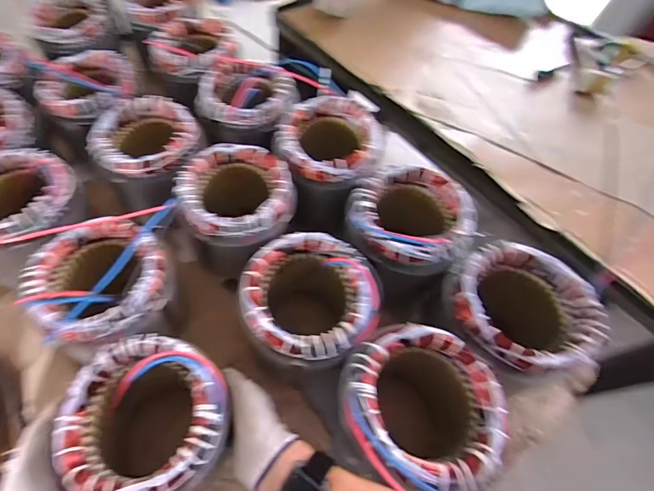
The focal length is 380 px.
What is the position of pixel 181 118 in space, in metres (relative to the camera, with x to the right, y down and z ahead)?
(-0.221, -0.192, 0.544)

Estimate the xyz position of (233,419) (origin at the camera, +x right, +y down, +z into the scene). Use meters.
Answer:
(-0.096, 0.174, 0.389)

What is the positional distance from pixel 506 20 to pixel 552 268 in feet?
2.99

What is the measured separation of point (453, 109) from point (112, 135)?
2.267 feet

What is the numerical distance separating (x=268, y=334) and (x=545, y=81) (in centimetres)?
91.3

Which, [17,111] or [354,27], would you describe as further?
[354,27]

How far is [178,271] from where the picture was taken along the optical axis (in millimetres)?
597

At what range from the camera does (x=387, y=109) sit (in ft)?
2.72

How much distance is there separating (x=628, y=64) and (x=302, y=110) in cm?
94.4

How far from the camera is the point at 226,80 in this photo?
0.61 m

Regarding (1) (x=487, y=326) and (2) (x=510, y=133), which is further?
(2) (x=510, y=133)

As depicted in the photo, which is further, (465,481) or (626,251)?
(626,251)

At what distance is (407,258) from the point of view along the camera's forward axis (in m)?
0.47

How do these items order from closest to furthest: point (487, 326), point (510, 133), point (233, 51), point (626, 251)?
1. point (487, 326)
2. point (233, 51)
3. point (626, 251)
4. point (510, 133)

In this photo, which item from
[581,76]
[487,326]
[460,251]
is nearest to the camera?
[487,326]

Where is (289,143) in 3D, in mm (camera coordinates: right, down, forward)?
(-55, -143, 523)

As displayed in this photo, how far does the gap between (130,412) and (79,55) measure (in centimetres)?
58.4

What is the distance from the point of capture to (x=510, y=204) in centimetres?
73.0

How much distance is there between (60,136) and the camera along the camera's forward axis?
2.132ft

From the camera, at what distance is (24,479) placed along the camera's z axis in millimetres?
325

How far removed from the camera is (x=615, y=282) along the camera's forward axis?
697mm

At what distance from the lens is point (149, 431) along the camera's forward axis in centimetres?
47.2

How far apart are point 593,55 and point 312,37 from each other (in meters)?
0.69
